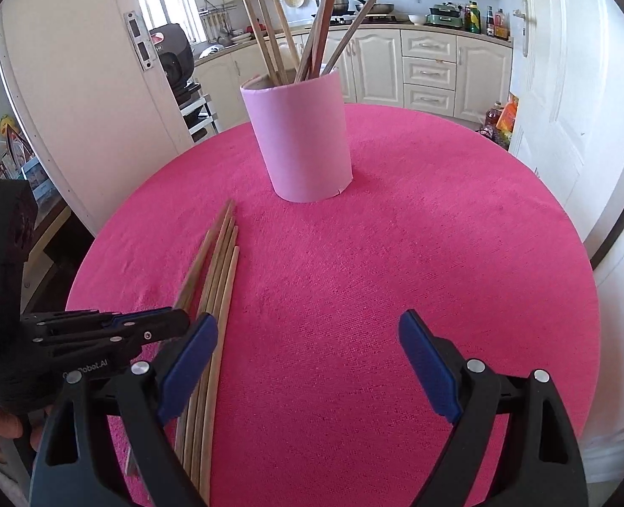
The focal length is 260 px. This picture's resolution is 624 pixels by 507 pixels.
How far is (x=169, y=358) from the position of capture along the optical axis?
79mm

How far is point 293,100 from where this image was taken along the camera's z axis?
0.510 feet

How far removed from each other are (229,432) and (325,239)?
153 mm

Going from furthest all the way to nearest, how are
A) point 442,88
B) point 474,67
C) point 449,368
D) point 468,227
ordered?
point 442,88 → point 474,67 → point 468,227 → point 449,368

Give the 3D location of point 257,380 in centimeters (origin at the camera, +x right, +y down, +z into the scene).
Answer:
(-3.2, 7.6, 14.1)

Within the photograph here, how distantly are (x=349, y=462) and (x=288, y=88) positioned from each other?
8.88 inches

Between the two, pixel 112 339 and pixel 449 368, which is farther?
pixel 112 339

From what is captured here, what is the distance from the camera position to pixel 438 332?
140mm

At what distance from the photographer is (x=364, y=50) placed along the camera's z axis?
147.0 cm

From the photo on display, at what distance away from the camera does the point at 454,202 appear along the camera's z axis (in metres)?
0.20

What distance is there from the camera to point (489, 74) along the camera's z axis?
3.718ft

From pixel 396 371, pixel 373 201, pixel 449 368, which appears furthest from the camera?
pixel 373 201

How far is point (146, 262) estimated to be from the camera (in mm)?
221

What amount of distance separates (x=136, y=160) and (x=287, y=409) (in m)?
0.48

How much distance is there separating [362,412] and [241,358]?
8.1 centimetres

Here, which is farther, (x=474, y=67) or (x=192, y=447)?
(x=474, y=67)

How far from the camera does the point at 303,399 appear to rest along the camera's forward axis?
13.0 cm

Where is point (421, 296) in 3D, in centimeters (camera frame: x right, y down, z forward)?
(7.1, 2.8, 15.7)

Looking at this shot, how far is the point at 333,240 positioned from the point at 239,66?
214.1 centimetres

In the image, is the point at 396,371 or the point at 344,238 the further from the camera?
the point at 344,238

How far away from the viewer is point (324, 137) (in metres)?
0.19

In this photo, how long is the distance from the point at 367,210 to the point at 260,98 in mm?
123

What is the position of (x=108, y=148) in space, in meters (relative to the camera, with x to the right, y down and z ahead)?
(-0.356, -0.178, 0.324)
